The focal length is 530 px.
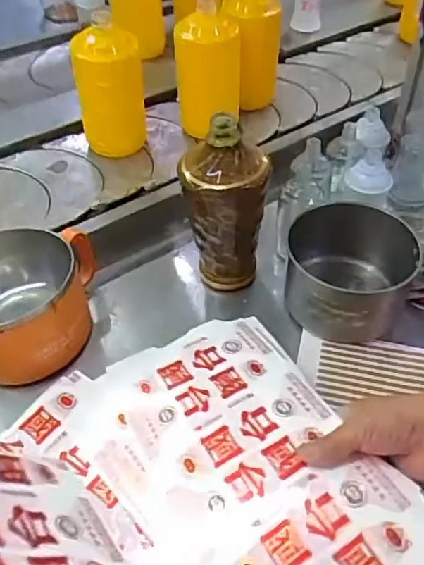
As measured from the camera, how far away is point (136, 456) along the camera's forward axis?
0.468 metres

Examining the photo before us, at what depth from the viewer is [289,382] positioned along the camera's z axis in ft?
1.626

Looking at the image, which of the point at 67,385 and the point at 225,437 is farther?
the point at 67,385

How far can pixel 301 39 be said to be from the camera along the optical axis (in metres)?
1.003

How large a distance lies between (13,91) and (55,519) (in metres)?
0.715

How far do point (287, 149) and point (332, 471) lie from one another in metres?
0.476

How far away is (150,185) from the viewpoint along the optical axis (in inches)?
28.05

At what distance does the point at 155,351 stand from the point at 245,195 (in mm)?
182

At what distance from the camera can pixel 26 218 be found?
695 millimetres

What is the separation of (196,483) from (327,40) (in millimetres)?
880

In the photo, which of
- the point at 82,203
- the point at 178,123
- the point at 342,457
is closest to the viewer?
the point at 342,457

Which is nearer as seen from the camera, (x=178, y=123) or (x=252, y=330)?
(x=252, y=330)

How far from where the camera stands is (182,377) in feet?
1.703

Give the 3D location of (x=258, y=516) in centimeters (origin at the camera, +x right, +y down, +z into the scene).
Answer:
(3.5, 17.5, 41.7)

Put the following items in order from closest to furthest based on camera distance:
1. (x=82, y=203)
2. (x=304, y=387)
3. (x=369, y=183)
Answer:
(x=304, y=387) → (x=369, y=183) → (x=82, y=203)

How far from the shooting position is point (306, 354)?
56.7 cm

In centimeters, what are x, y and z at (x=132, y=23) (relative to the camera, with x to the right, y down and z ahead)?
(-15.1, -49.1, 98.8)

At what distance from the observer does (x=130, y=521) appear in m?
0.437

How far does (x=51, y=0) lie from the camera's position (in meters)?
1.182

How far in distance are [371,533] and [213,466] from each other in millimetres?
129

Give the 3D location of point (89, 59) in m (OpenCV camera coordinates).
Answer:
(-0.152, -0.276, 0.650)

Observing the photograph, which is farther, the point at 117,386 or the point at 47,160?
the point at 47,160

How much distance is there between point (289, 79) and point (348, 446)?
2.249ft
